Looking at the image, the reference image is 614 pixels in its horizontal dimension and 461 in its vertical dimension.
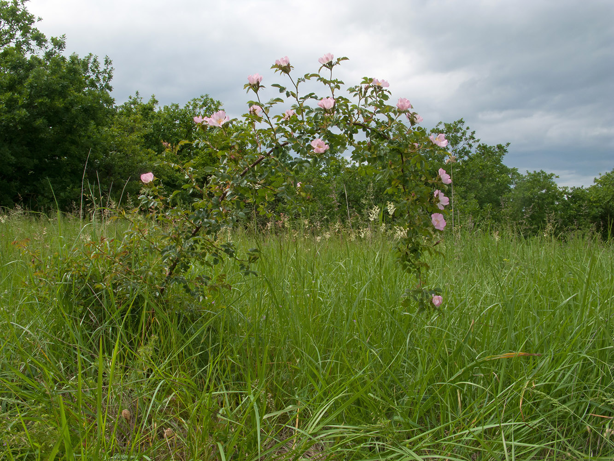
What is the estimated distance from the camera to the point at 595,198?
752 centimetres

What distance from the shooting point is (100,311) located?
2.03m

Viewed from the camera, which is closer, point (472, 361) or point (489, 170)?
point (472, 361)

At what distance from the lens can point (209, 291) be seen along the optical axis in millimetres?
1982

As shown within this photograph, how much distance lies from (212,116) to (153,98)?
20.3m

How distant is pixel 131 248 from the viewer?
81.7 inches

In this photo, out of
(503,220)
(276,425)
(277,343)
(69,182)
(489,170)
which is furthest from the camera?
(69,182)

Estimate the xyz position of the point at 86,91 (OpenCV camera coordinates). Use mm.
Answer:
(-8099, -5125, 14133)

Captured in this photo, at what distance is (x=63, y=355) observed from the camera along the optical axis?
1829 mm

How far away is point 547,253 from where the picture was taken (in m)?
3.57

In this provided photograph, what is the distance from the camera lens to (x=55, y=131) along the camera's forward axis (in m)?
12.6

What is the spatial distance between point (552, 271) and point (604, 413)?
4.09 ft

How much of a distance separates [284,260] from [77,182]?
42.2ft

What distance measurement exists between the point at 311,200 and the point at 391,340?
768 millimetres

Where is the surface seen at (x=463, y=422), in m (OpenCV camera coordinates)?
(0.59, 0.73, 1.45)

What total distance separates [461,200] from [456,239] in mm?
4182

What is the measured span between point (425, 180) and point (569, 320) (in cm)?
110

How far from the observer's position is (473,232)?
493cm

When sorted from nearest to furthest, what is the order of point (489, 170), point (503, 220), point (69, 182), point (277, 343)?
1. point (277, 343)
2. point (503, 220)
3. point (489, 170)
4. point (69, 182)

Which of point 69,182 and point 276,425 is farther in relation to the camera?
point 69,182

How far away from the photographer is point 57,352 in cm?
174

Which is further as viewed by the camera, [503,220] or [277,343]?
[503,220]

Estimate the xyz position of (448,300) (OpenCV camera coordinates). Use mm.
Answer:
(805, 396, 2180)
